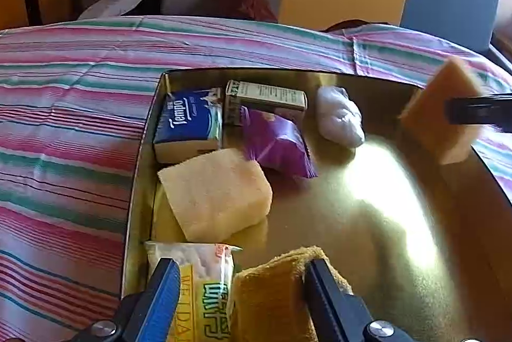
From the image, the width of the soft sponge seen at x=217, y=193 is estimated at 6.4 centimetres.
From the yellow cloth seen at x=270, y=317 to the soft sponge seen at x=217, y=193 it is 9.7 centimetres.
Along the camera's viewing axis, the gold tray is 23.2 centimetres out.
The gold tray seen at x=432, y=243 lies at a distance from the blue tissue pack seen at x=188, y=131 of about 21.9 centimetres.
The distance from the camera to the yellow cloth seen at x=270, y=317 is 12.4 centimetres.
